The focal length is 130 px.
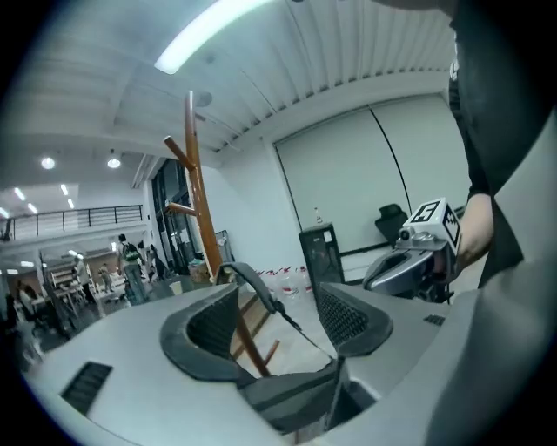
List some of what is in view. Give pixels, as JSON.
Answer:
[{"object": "strap", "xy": [253, 283]}]

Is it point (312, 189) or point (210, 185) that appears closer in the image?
point (312, 189)

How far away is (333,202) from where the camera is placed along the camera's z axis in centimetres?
195.6

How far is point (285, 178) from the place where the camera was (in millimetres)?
2153

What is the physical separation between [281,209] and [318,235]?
889 millimetres

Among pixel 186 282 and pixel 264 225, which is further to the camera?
pixel 186 282

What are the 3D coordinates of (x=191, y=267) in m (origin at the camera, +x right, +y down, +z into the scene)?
(-2.281, 1.227, 2.983)

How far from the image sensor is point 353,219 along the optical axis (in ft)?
6.13

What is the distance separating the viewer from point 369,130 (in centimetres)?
157.3

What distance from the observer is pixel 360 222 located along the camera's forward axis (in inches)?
72.11

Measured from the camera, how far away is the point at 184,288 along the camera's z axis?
265.6cm

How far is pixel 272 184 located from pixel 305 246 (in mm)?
1176

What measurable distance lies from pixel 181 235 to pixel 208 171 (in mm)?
2612

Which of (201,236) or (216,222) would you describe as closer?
(201,236)

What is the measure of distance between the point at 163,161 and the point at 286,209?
539.9cm

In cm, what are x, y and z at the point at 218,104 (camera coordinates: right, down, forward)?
(-78.3, -152.5, 129.5)

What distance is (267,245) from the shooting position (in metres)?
2.22

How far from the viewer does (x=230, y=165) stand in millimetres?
2357
